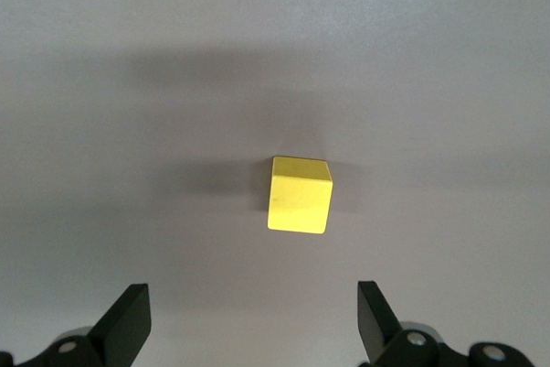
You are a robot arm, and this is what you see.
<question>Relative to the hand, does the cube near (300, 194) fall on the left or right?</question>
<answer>Right, as far as I can tell.</answer>
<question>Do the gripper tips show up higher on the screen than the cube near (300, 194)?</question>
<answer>No.</answer>
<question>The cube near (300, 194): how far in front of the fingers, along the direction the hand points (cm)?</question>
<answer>About 12.0 cm.</answer>
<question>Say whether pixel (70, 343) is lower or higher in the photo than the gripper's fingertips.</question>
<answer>Pixel (70, 343) is lower in the photo.</answer>
